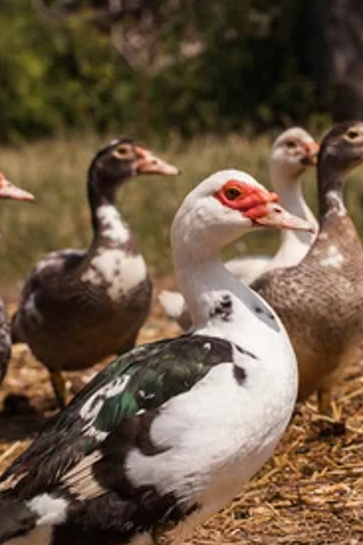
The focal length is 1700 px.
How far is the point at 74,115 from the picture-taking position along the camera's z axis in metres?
14.9

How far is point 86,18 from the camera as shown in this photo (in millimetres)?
15580

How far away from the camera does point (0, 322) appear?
18.2 ft

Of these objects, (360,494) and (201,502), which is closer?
(201,502)

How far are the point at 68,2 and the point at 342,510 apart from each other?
1311cm

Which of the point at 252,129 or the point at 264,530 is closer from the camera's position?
the point at 264,530

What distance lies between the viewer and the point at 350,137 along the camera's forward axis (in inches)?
230

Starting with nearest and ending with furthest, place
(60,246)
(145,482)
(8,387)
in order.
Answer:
(145,482) < (8,387) < (60,246)

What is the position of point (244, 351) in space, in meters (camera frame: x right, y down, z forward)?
(0.15, 0.19, 4.08)

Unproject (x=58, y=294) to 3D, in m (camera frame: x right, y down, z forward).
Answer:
(-0.46, 0.08, 6.36)

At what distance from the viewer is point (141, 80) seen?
14.3 meters

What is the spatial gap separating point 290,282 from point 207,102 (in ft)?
28.3

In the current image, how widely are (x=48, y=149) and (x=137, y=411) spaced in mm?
9619

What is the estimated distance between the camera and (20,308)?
21.9 ft

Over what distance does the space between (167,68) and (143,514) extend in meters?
10.7

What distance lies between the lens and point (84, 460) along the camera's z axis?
4.06m

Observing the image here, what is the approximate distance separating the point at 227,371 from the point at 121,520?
424 mm

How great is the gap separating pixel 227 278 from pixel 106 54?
36.3 ft

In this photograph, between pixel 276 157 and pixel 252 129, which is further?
pixel 252 129

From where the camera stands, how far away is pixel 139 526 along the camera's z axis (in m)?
4.01

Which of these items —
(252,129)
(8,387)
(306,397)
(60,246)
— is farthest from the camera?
(252,129)

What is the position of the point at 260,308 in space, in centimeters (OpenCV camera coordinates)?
(20, 9, 426)

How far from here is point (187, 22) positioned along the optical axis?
48.7 feet
